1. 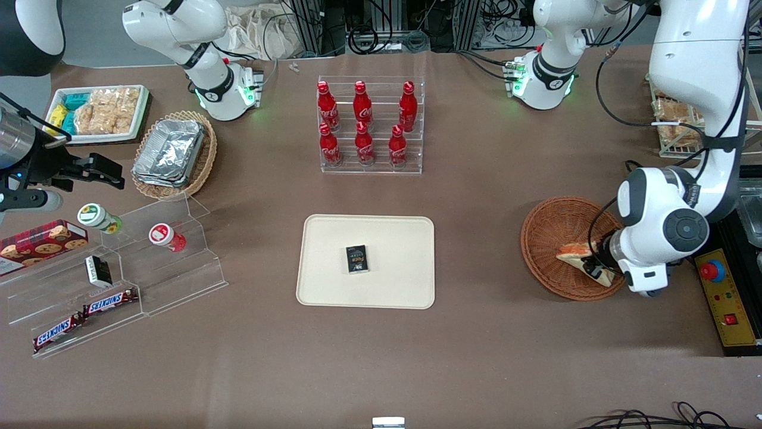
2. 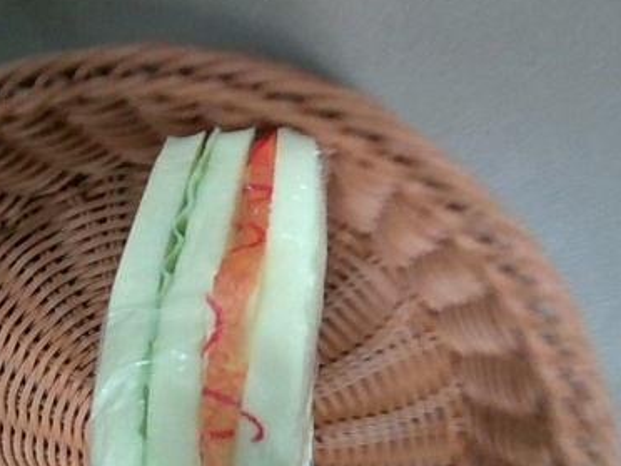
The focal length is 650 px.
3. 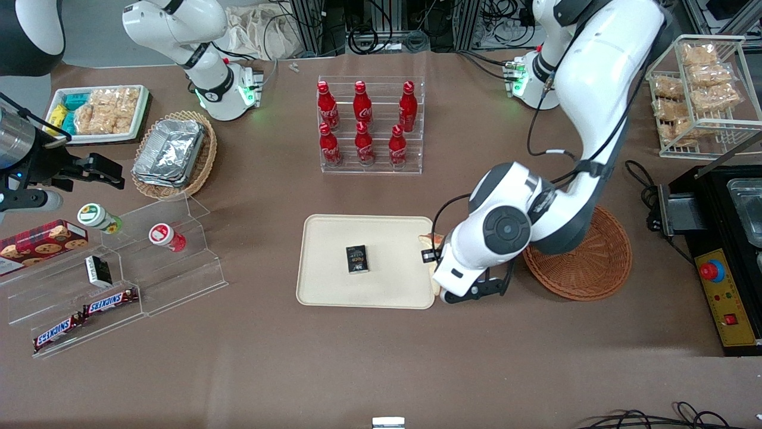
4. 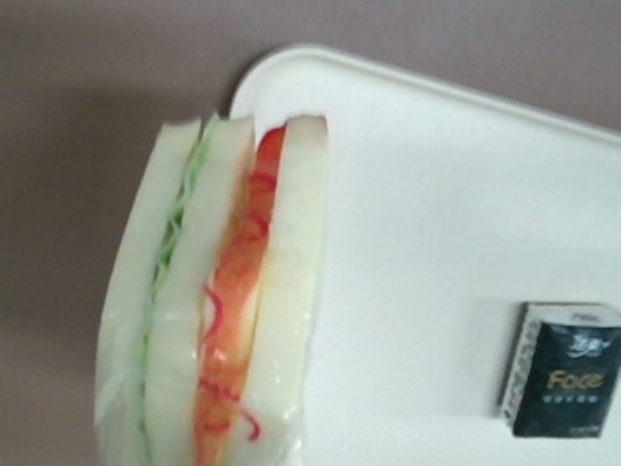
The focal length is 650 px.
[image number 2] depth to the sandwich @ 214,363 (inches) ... 5.5
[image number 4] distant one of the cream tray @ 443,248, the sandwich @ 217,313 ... cream tray
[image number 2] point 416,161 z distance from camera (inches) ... 7.2
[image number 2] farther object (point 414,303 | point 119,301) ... point 414,303
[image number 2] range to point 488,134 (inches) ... 9.2
